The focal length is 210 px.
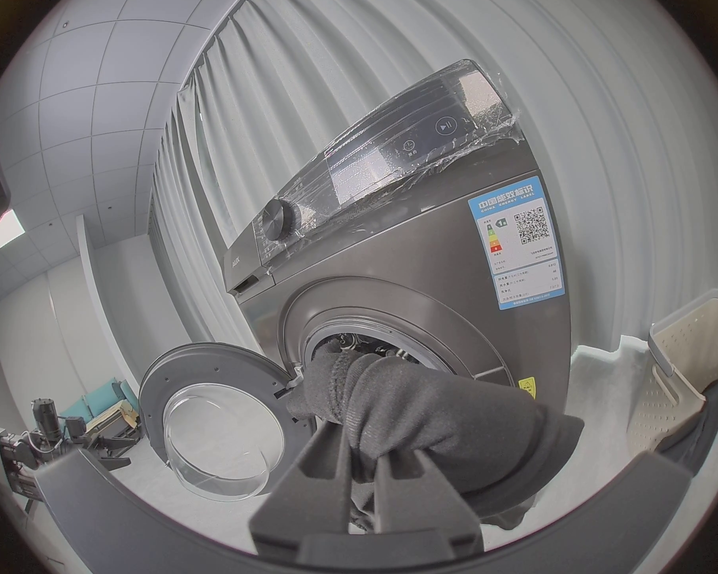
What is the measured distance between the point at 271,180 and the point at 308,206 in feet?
3.01

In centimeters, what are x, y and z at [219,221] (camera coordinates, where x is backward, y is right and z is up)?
(-116.5, -92.1, 43.9)

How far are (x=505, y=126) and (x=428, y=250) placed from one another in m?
0.13

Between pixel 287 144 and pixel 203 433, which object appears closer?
pixel 203 433

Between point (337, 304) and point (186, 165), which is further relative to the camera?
point (186, 165)

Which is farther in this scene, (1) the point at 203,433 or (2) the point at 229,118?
(2) the point at 229,118

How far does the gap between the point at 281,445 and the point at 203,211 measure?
4.942ft

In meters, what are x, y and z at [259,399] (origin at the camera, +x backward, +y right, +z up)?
(-0.386, -0.216, -0.243)

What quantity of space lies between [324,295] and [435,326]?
16.3cm

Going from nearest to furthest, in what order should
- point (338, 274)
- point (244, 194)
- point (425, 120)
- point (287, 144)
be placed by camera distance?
point (425, 120) < point (338, 274) < point (287, 144) < point (244, 194)

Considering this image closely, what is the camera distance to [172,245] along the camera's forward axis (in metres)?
1.72

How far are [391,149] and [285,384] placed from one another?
0.46 meters

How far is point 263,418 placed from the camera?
1.268 ft

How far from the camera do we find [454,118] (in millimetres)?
133

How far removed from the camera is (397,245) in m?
0.21

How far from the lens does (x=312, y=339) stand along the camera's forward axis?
0.35 metres

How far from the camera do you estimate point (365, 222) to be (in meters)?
0.21

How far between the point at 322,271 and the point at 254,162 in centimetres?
108.6

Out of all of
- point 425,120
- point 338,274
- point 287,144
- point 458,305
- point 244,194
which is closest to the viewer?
point 425,120

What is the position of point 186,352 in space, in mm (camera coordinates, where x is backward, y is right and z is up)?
(-339, -360, -136)

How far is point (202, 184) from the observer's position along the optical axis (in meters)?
1.17

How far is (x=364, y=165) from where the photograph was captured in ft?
0.62

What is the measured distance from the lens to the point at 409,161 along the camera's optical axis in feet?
0.54
